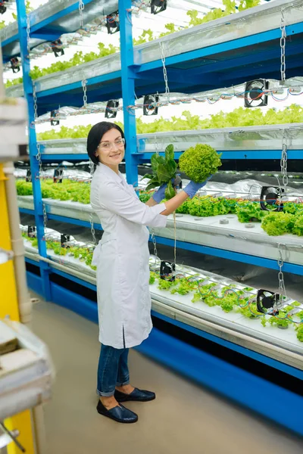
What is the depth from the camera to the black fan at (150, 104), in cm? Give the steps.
Edge pixels: (150, 95), (150, 115)
Physical size across the line of sight ≈ 15.9 cm
Apparent size = 115 - 95 = 20 px
Focal length ≈ 420 px
Depth = focal length * physical size / apparent size = 420 * 15.9 / 20 = 333.9 cm
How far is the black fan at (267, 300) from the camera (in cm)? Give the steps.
Edge pixels: (265, 289), (265, 314)
Physical size across the line of sight ≈ 15.6 cm
Apparent size = 314 - 289 = 25 px
Depth = focal length * physical size / apparent size = 420 * 15.6 / 25 = 262.1 cm
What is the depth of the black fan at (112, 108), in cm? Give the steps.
Edge pixels: (114, 99), (109, 118)
Physical size across the line of sight ≈ 17.2 cm
Apparent size = sqrt((114 - 109)^2 + (118 - 99)^2) = 20 px
Depth = focal length * physical size / apparent size = 420 * 17.2 / 20 = 361.2 cm
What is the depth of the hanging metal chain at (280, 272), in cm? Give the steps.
Edge pixels: (280, 243), (281, 299)
Physical size across the line of sight ≈ 33.9 cm
Apparent size = sqrt((281 - 280)^2 + (299 - 243)^2) = 56 px
Depth = focal length * physical size / apparent size = 420 * 33.9 / 56 = 254.2 cm
